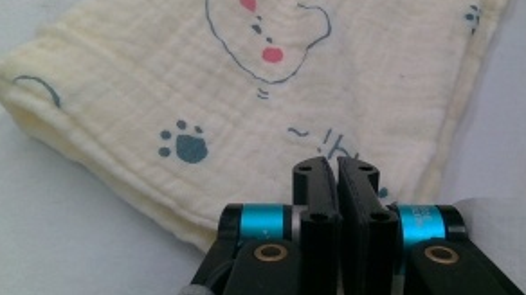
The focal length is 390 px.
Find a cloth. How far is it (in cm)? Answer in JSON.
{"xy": [233, 69], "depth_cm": 14.7}
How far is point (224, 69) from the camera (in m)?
0.146
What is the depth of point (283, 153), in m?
0.132
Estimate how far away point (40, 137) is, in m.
0.129
